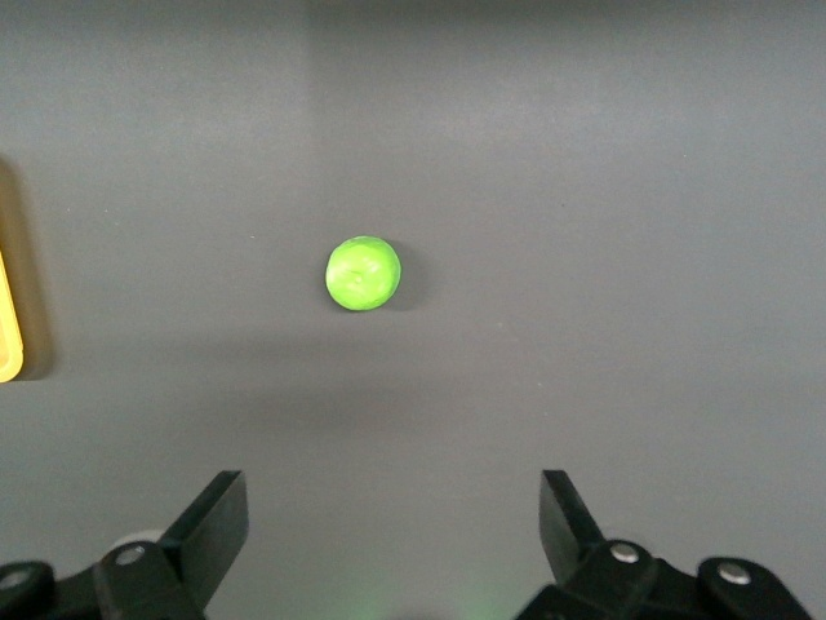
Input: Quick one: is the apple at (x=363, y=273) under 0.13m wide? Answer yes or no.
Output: yes
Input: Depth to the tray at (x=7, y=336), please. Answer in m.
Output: 0.561
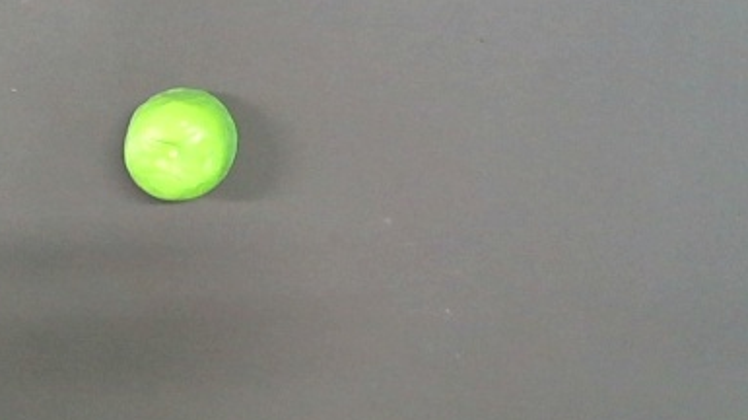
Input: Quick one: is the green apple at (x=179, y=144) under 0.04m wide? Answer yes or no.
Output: no
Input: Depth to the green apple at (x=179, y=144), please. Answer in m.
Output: 0.491
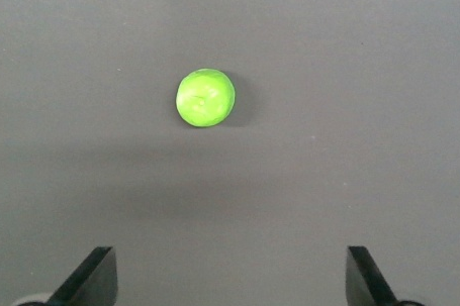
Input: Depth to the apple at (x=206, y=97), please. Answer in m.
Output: 0.492
